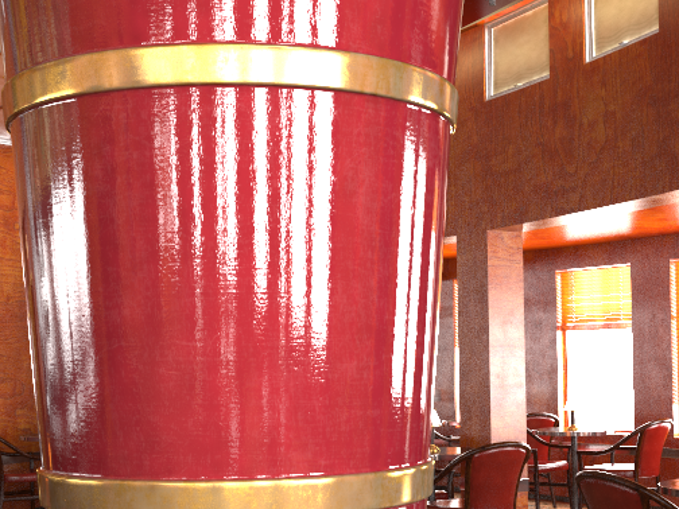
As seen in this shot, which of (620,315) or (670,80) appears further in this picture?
(620,315)

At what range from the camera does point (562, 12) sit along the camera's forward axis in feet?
21.9

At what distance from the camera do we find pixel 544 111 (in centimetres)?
679

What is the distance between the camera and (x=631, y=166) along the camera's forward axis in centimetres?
603

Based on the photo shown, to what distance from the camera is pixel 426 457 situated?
715 mm

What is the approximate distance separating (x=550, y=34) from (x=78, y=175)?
20.9 ft

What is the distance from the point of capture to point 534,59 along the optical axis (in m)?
6.97

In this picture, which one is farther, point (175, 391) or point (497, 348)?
point (497, 348)

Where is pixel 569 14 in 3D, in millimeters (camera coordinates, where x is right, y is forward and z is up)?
(1257, 6602, 1312)

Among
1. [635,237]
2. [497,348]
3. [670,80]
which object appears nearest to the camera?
[670,80]

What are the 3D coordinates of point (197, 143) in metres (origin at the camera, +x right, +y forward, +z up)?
(-0.07, 0.63, 0.06)

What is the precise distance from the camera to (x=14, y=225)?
10.3 meters

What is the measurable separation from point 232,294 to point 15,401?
392 inches

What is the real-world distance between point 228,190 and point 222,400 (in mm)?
110

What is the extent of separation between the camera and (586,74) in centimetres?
643

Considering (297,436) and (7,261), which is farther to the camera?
(7,261)

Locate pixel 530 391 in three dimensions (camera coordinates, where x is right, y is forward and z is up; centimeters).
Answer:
(173, 1079, -124)

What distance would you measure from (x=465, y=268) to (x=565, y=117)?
1283 millimetres

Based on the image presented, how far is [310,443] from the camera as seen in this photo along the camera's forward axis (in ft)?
2.09

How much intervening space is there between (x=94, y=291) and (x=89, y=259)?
0.7 inches

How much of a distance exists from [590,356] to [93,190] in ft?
33.0

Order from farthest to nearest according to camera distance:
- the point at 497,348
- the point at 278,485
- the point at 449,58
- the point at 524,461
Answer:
the point at 497,348, the point at 524,461, the point at 449,58, the point at 278,485

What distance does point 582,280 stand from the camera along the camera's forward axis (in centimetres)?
1046
